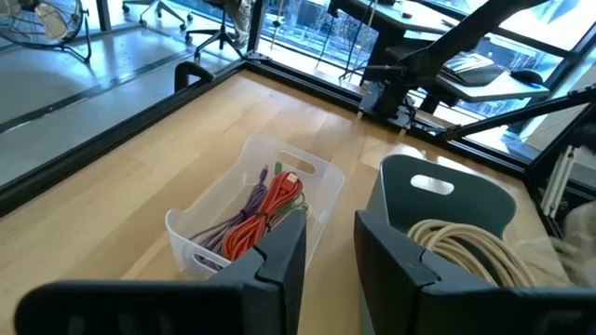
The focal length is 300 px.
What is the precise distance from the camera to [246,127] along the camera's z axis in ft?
1.811

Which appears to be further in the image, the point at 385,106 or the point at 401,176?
the point at 385,106

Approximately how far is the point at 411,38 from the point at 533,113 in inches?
21.61

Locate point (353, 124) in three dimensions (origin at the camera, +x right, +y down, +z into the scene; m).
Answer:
(0.117, -0.103, 0.672)

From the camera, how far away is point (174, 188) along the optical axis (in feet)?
1.305

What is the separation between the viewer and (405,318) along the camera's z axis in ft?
0.211

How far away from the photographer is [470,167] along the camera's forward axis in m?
0.670

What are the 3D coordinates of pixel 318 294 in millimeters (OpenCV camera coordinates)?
(21, 140, 339)

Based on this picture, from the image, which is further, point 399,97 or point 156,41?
point 156,41

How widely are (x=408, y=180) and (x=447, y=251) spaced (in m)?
0.096

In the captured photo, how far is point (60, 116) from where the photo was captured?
167.0 cm

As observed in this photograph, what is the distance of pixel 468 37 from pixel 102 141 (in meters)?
0.626

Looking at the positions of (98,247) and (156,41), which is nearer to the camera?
(98,247)

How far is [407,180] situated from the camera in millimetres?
387

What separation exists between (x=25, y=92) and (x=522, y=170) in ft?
7.884

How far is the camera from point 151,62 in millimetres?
2419

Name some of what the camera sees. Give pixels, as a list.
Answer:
- clear tray (251, 209)

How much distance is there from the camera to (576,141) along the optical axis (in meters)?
0.608
